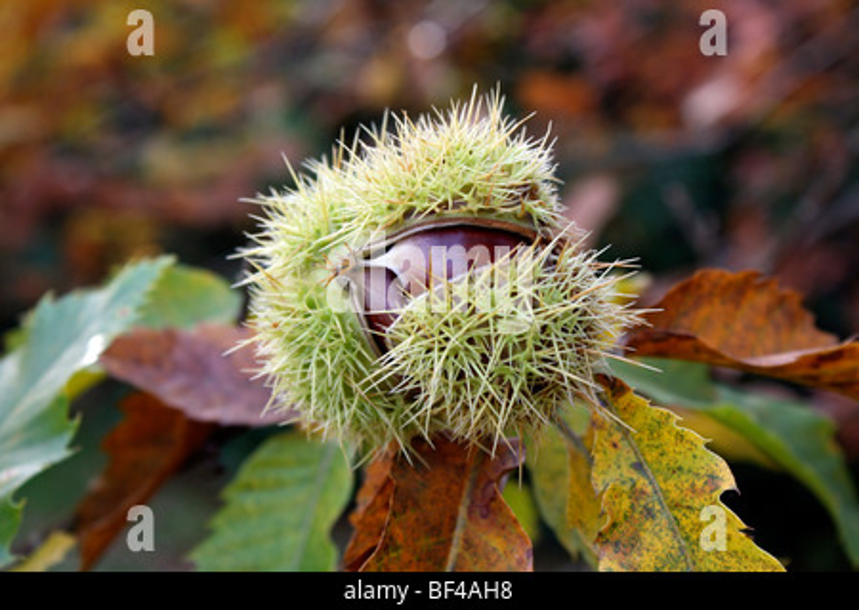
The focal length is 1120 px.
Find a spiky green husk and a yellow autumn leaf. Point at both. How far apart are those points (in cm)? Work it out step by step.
Spiky green husk: pixel (426, 336), depth ≈ 19.8 cm
Yellow autumn leaf: pixel (663, 496), depth ≈ 20.2 cm
Gap across the image ≈ 5.2 cm
Depth gap = 20.2 − 19.8 = 0.4 cm
Straight-line distance = √(gap across the image² + depth gap²) = √(5.2² + 0.4²) = 5.2 cm
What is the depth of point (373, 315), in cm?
20.7
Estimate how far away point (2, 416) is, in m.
0.261
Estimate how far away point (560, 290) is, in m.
0.199
